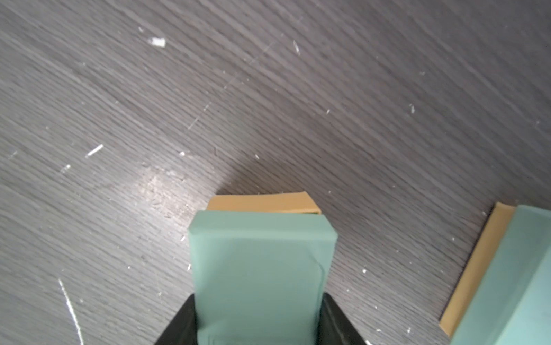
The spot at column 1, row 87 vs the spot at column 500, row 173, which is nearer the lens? The spot at column 1, row 87, by the look of it.
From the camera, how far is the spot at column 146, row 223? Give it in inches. That's 4.7 inches.
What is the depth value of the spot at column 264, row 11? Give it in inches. Roughly 4.0 inches from the viewpoint.
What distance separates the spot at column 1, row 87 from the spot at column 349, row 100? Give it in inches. Just about 6.4 inches.
